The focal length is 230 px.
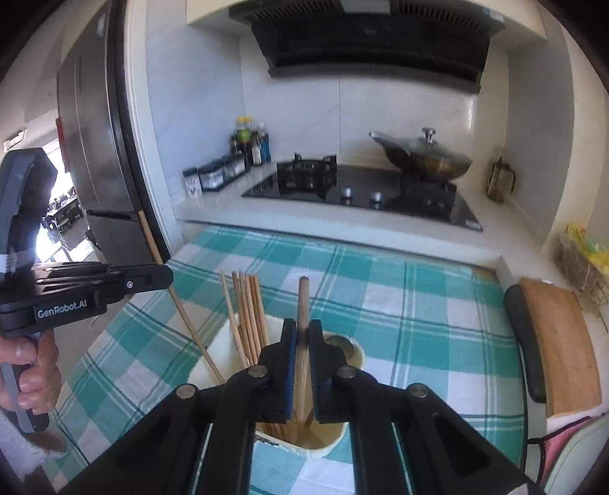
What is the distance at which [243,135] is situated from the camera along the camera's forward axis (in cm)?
92.4

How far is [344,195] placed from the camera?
65.5cm

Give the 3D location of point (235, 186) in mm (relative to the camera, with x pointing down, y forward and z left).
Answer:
(-288, 823, 245)

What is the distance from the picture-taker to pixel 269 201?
68.1 centimetres

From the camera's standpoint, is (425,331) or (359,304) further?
(359,304)

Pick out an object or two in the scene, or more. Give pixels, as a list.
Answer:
- refrigerator [95,152]

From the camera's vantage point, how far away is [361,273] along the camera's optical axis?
0.499 m

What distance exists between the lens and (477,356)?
30.4 cm

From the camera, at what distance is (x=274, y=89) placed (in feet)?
2.875

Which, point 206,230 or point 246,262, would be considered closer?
point 246,262

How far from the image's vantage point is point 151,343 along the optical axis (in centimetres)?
37.0

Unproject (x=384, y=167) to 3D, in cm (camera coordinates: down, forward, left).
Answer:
(-43.9, 95.6, -38.4)

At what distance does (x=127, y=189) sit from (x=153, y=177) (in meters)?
0.191

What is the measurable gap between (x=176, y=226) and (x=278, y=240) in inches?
17.15

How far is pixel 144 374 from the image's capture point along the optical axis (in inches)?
12.40

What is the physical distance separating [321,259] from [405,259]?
0.206 m

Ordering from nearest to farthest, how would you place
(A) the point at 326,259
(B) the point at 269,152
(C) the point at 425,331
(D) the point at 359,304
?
(C) the point at 425,331 → (D) the point at 359,304 → (A) the point at 326,259 → (B) the point at 269,152

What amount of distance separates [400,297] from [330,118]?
0.859m
